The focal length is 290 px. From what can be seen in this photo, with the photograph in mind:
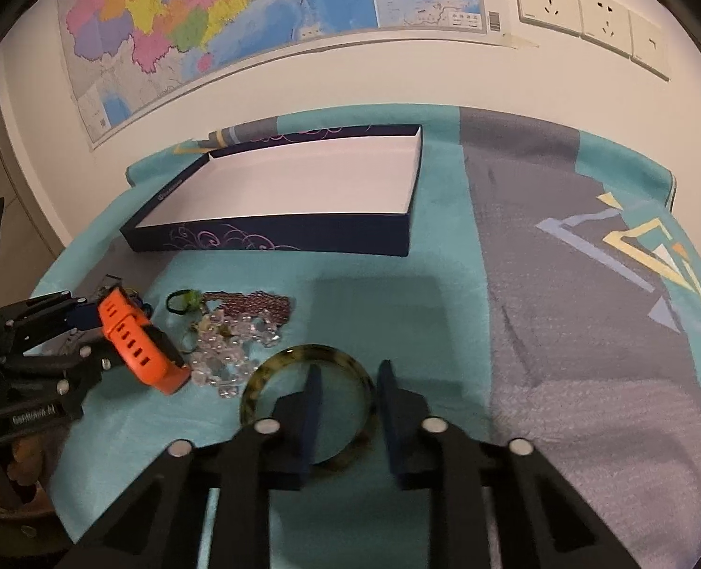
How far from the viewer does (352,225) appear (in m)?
0.180

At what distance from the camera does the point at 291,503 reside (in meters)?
0.100

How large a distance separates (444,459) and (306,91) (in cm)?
43.8

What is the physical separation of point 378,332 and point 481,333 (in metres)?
0.058

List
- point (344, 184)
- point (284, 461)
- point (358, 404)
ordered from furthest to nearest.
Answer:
point (344, 184) > point (358, 404) > point (284, 461)

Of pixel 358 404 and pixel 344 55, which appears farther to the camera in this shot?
pixel 344 55

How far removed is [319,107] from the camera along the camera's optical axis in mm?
360

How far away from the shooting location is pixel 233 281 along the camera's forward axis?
0.205m

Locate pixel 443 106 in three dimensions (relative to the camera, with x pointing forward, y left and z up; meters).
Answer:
(0.308, -0.121, 0.233)

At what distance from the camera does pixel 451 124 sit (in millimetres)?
315

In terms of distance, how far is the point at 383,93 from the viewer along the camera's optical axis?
0.324m

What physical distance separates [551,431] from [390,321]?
0.351 feet

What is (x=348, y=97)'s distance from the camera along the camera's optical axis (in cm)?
34.0

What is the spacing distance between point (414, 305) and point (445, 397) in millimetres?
58

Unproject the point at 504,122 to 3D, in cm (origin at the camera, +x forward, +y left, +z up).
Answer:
(29.0, -19.6, 21.0)

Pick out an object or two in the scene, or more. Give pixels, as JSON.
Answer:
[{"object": "mottled bangle", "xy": [307, 358]}, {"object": "map", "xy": [250, 19]}]

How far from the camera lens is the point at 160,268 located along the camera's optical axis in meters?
0.238

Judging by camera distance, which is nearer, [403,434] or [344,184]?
[403,434]
